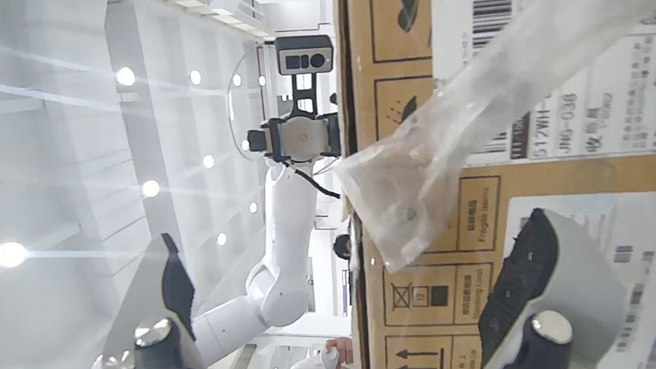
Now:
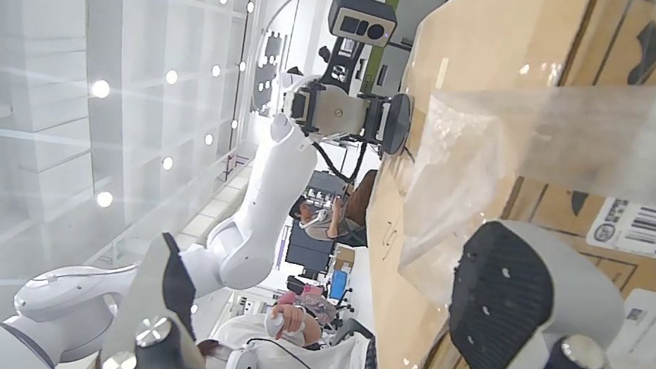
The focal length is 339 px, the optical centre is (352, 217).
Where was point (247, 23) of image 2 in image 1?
[263, 95]
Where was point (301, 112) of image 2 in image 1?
[264, 145]
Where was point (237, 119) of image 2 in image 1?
hidden
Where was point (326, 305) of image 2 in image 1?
hidden
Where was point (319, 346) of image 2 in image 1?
out of view
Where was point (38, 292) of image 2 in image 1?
hidden
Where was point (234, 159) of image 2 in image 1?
hidden
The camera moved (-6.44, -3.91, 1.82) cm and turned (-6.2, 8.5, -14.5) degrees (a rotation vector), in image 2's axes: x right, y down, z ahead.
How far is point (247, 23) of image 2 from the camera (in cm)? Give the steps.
Match in image 1: (263, 95)
Lens distortion: small
Corrected for the turn = (263, 95) rotated by (6.2, -8.5, 14.5) degrees = (243, 18)
Disparity in y = 18 − 23 = -5 px, too small to triangulate
Depth ≈ 642.8 cm
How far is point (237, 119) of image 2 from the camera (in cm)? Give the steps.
Match in image 1: hidden, so can't triangulate
Depth ≈ 671.8 cm
